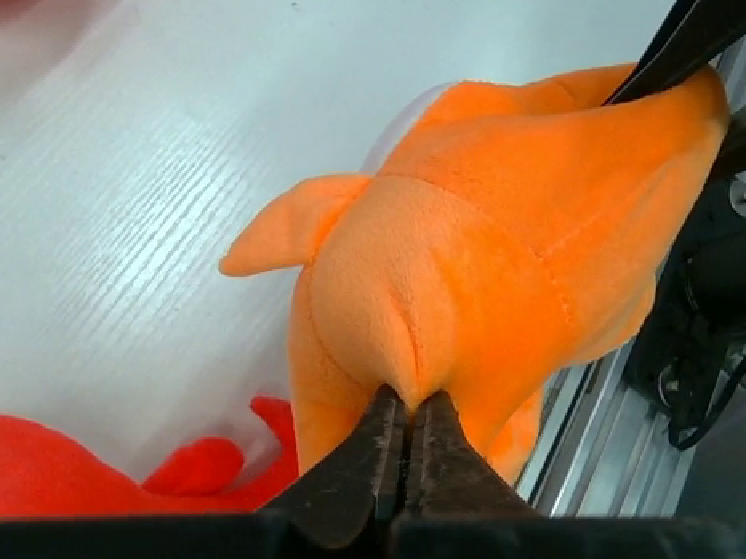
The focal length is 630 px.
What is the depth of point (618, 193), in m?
0.151
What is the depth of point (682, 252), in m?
0.437
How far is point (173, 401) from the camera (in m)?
0.282
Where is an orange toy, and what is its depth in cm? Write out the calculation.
Location: (476, 266)
Edge pixels: (293, 404), (726, 128)
Span in the image = sqrt((726 - 293)^2 + (404 - 128)^2) = 513 px
Physical span ≈ 12.9 cm
Distance = focal length * physical span / span in the image = 630 * 12.9 / 513 = 15.8 cm
